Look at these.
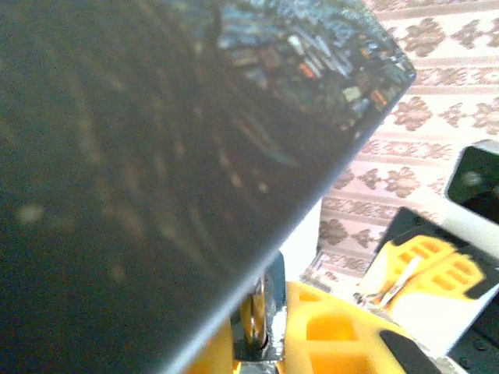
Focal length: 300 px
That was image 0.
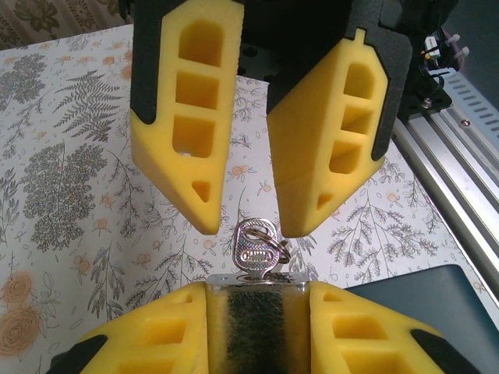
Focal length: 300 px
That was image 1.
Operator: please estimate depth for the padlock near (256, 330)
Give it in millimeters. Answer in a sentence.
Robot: Relative to the camera, the padlock near (256, 330) sits at a depth of 80 mm.
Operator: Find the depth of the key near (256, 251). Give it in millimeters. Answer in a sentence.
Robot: From the lens, the key near (256, 251) is about 92 mm away.
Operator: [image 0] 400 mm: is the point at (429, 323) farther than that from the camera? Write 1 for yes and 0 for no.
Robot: 0
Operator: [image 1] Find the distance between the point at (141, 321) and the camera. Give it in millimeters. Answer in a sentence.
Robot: The point at (141, 321) appears at a camera distance of 70 mm.
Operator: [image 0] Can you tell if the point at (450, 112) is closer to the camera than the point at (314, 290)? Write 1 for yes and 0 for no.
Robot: 0
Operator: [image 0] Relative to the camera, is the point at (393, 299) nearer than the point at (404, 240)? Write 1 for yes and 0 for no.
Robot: 1
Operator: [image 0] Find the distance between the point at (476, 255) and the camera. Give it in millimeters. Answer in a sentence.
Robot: Seen from the camera, the point at (476, 255) lies at a depth of 179 mm.
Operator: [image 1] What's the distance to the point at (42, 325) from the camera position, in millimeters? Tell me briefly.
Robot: The point at (42, 325) sits 283 mm from the camera.
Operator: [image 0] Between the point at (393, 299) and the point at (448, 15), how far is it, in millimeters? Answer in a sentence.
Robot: The Euclidean distance from the point at (448, 15) to the point at (393, 299) measures 612 mm.
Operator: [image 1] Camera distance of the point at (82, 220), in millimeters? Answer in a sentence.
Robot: The point at (82, 220) has a depth from the camera of 338 mm.
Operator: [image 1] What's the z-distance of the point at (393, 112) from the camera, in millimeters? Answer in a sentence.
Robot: The range from the camera to the point at (393, 112) is 97 mm.
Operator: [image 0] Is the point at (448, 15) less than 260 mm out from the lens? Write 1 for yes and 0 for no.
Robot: 0
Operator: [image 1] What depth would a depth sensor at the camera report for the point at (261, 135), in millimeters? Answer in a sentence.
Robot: The photo places the point at (261, 135) at a depth of 382 mm.
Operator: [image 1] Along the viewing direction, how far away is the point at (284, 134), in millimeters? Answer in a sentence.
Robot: Measured from the camera, the point at (284, 134) is 117 mm away.
